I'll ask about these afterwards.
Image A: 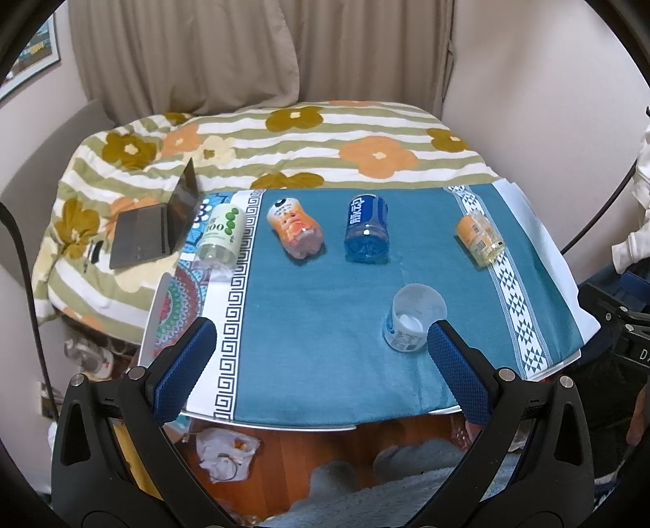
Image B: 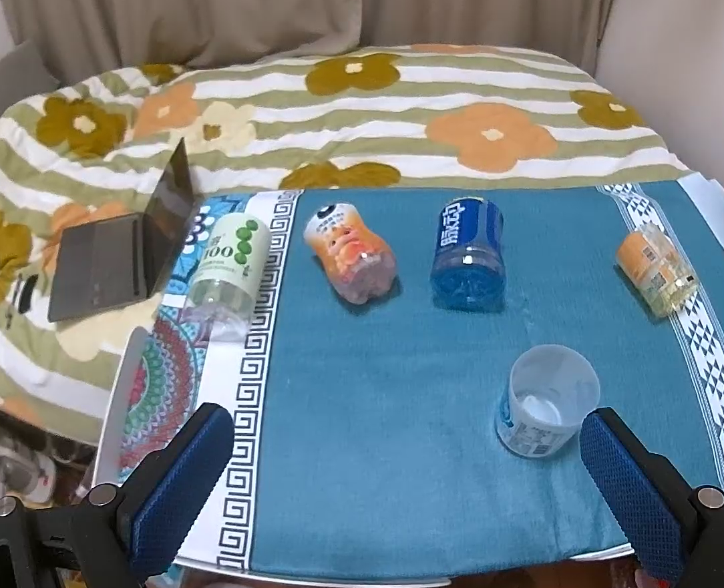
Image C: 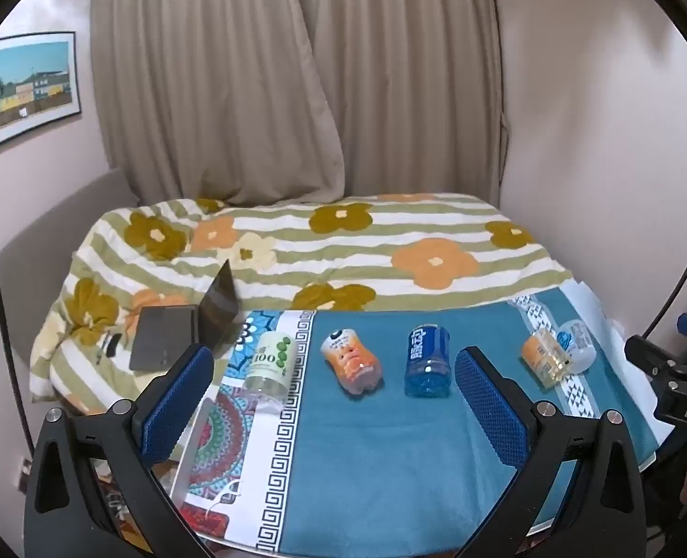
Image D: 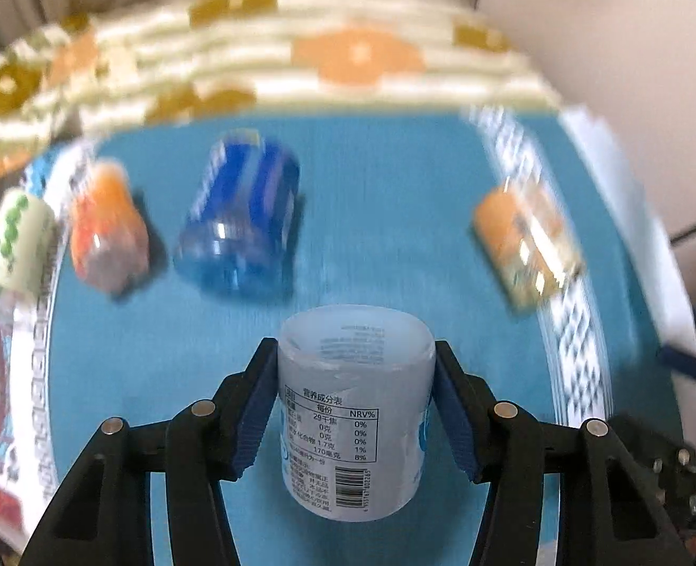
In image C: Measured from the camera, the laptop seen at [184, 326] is 75.4 centimeters away.
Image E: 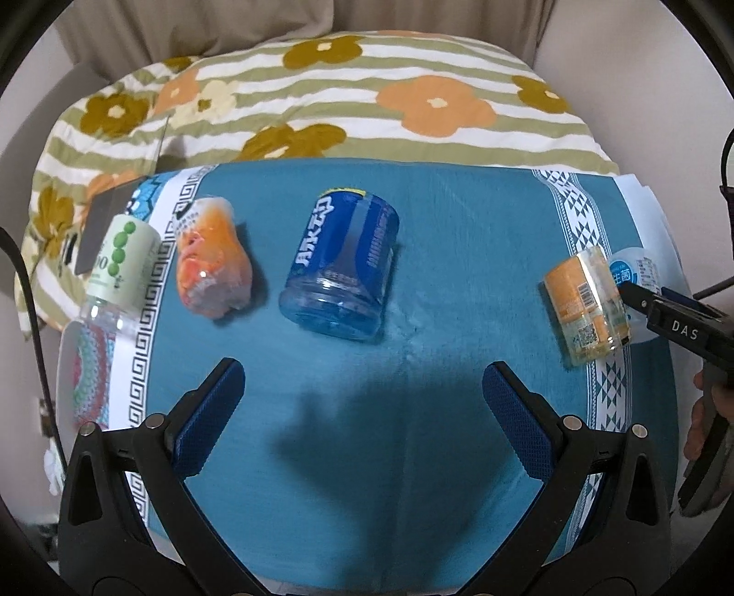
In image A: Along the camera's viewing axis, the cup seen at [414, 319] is 29.7 centimeters out.
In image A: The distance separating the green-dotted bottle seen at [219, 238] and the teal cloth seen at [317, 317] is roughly 17.0 centimeters.
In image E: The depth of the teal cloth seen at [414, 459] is 16.6 centimeters.
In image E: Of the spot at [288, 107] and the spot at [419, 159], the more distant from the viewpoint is the spot at [288, 107].
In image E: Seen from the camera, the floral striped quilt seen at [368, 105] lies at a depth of 56.7 centimeters.
